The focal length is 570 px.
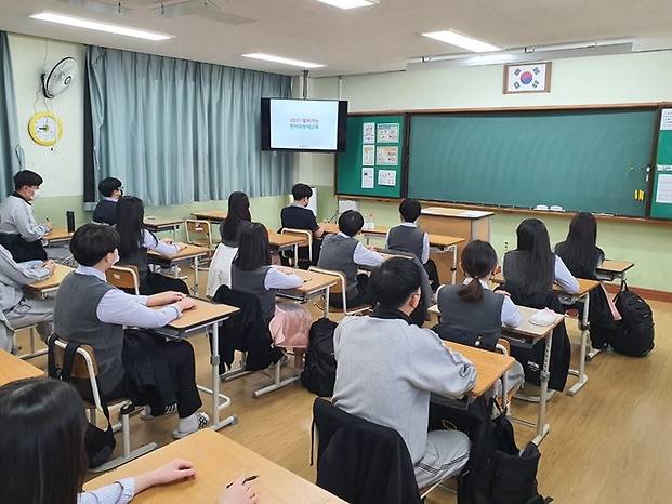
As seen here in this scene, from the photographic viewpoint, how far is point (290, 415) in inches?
136

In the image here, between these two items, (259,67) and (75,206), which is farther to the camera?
(259,67)

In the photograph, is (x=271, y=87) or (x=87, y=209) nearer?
(x=87, y=209)

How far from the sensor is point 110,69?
6.68 metres

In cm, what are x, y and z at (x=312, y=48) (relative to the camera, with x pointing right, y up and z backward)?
(-27, 230, -638)

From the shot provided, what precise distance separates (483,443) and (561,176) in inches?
206

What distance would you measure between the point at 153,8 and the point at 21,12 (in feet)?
4.14

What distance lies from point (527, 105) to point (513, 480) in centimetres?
555

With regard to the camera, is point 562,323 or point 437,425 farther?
point 562,323

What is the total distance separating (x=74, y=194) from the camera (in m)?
6.62

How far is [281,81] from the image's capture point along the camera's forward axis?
28.9 feet

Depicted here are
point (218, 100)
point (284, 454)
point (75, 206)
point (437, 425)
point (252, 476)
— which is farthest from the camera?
point (218, 100)

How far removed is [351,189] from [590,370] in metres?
5.07

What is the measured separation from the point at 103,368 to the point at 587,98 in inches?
235

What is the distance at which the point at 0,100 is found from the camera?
19.2ft

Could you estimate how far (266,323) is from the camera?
352 cm

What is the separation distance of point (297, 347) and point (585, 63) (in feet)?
16.4

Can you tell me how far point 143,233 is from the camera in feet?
15.1

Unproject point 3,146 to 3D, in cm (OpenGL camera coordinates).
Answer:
(-345, 110, -591)

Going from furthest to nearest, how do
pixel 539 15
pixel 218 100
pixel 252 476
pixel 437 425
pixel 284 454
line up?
pixel 218 100
pixel 539 15
pixel 284 454
pixel 437 425
pixel 252 476

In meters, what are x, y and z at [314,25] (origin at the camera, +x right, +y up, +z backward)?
(-0.20, 2.07, -5.18)

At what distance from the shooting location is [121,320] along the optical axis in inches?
100

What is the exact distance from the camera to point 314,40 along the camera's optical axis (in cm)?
593
